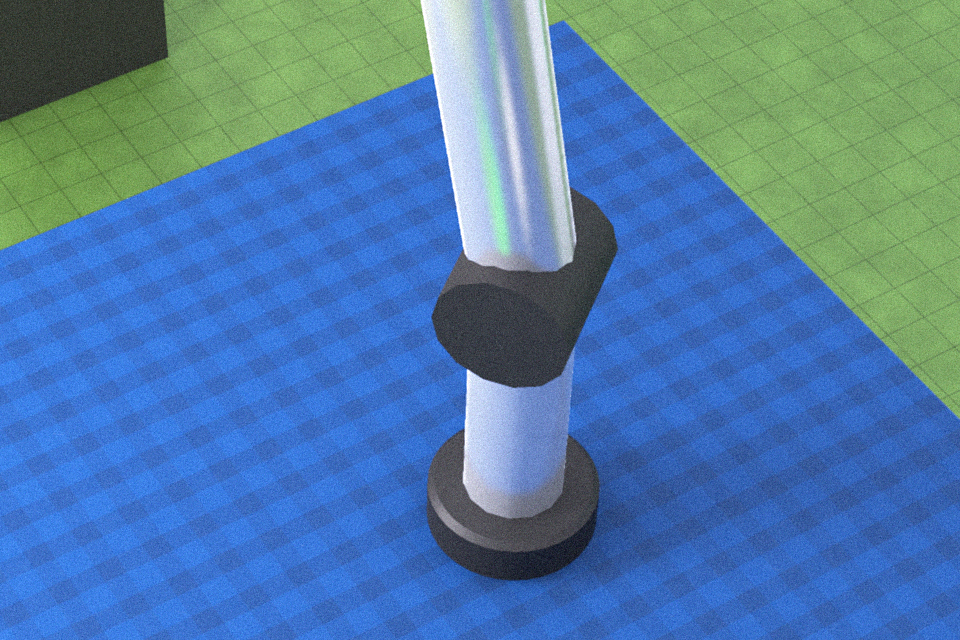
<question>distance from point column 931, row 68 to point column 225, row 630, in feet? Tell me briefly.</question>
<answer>6.4 feet</answer>
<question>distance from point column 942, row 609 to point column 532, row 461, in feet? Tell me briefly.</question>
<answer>0.8 feet</answer>
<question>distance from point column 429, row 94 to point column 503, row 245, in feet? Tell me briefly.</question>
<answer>1.5 feet</answer>
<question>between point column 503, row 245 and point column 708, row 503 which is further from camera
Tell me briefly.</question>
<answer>I think point column 708, row 503.</answer>
